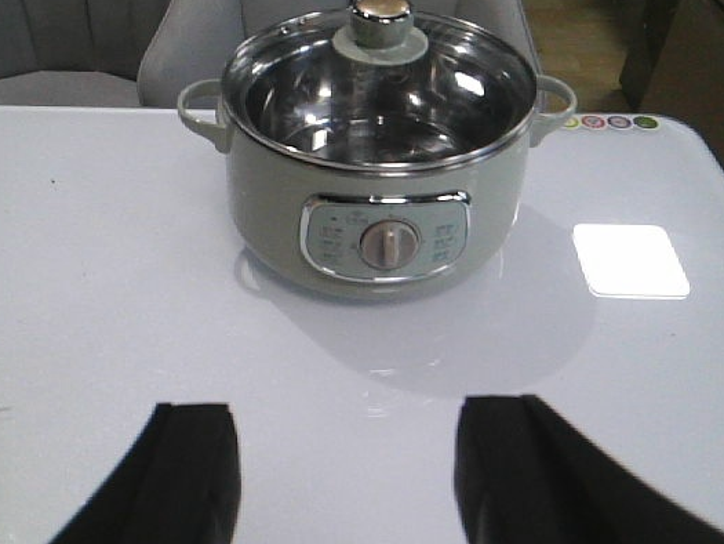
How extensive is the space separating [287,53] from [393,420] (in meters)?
0.286

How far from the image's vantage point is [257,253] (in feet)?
1.744

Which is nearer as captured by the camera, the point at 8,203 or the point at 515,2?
the point at 8,203

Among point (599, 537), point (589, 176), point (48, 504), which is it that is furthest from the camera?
point (589, 176)

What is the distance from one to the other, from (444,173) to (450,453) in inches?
7.19

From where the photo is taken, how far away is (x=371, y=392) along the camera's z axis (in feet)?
1.578

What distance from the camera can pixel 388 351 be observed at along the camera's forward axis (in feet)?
1.671

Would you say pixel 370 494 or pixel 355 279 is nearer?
pixel 370 494

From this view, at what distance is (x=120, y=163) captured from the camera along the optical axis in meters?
0.667

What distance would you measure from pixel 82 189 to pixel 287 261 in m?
0.255

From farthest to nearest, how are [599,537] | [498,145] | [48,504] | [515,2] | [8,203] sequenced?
1. [515,2]
2. [8,203]
3. [498,145]
4. [48,504]
5. [599,537]

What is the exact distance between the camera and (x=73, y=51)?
1.341m

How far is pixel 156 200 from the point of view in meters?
0.629

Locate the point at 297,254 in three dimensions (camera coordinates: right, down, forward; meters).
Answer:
(-0.048, -0.013, 0.495)

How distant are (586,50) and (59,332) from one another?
2488 mm

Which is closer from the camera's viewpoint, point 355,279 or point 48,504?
point 48,504

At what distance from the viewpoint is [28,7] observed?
1.300m

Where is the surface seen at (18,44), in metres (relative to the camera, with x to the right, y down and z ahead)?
(-0.677, -0.447, 1.317)

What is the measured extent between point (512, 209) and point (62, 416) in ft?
1.177

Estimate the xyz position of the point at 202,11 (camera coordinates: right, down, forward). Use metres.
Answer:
(-0.193, -0.313, 0.810)

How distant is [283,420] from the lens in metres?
0.461

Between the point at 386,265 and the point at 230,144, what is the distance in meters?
0.146

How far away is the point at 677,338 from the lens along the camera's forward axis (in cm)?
53.3
